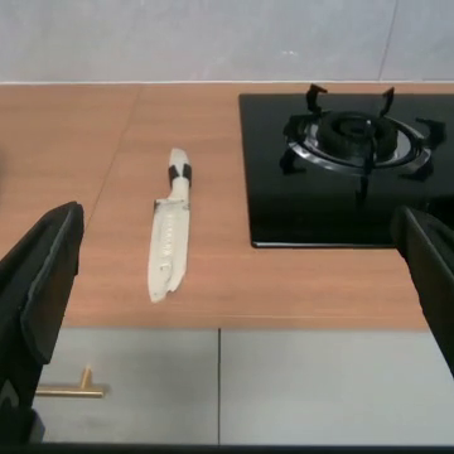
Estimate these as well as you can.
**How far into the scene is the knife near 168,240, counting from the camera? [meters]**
0.43 m.

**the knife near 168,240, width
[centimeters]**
4 cm.

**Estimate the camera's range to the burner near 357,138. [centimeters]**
59 cm.

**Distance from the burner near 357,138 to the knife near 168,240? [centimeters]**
33 cm.

